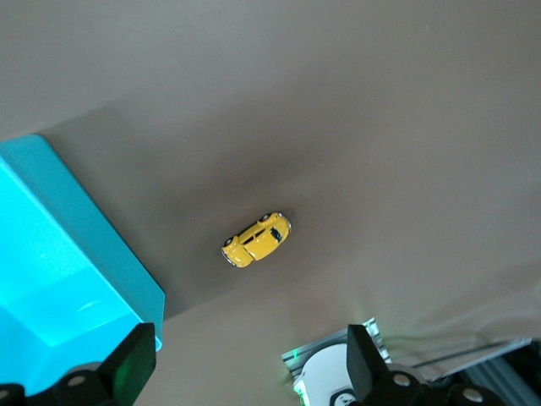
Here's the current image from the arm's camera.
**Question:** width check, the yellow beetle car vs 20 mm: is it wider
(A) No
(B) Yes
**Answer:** (B) Yes

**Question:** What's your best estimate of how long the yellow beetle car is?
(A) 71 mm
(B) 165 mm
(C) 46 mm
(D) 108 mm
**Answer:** (D) 108 mm

